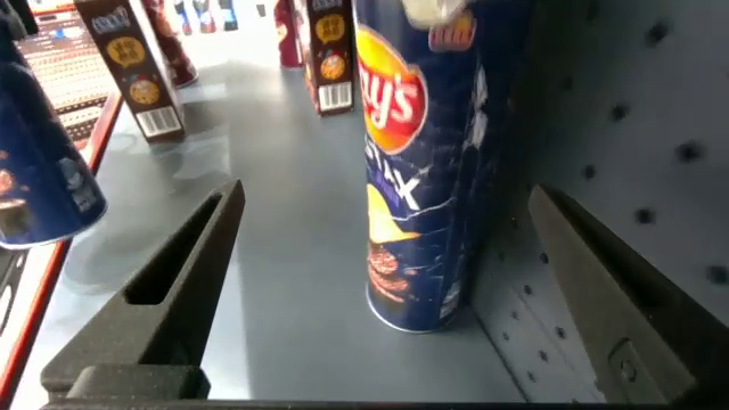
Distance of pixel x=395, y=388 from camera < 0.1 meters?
No.
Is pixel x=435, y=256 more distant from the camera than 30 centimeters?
No.
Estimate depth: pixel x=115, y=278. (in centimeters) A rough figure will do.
29 centimeters.
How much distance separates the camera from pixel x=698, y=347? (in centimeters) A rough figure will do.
7 centimeters.
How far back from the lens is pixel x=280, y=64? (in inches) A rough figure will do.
23 inches.
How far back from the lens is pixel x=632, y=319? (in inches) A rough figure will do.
3 inches.
